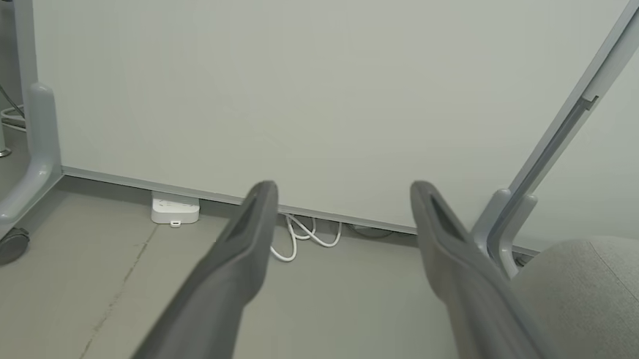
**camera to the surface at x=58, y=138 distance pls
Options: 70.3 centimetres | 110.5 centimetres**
70.3 centimetres

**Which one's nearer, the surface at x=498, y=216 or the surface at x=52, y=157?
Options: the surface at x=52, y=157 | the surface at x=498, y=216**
the surface at x=52, y=157

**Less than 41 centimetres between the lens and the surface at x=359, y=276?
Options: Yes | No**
No

